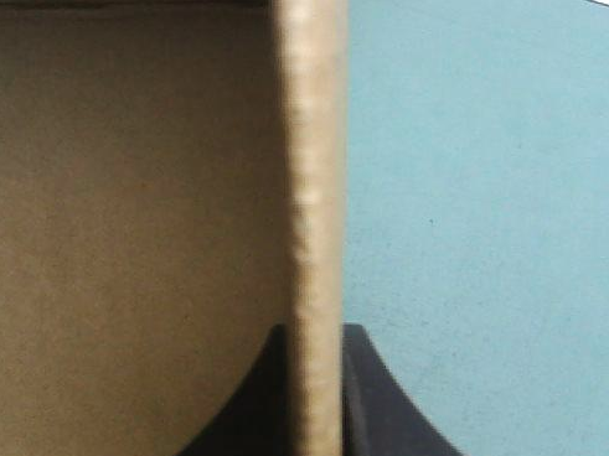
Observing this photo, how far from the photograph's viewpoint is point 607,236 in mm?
420

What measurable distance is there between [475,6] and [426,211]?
17.5 centimetres

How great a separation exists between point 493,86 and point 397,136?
8.4cm

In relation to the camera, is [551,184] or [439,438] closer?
[439,438]

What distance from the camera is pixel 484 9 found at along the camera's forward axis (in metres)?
0.47

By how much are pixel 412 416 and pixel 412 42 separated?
0.41 meters

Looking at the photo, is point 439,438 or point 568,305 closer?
point 439,438

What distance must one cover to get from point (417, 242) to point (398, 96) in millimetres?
112

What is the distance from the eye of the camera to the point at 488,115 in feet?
1.46

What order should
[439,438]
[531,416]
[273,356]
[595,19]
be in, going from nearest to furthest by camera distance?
[439,438]
[273,356]
[531,416]
[595,19]

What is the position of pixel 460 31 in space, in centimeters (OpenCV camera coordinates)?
(12.0, -15.1, 46.5)

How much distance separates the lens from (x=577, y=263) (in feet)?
1.36

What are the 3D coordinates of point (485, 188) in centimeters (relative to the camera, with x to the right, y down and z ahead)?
(12.7, -2.7, 42.8)

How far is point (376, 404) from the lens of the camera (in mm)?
89

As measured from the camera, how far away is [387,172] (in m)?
0.43

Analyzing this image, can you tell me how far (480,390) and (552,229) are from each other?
0.12 metres

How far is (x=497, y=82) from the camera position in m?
0.45

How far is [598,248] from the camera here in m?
0.42

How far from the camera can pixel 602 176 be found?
0.43 m

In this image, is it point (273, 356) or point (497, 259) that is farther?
point (497, 259)

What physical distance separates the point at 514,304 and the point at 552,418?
7.2cm

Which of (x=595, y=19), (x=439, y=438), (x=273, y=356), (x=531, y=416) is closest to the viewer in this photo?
(x=439, y=438)

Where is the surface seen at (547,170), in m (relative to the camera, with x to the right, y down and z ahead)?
(0.172, -0.041, 0.433)
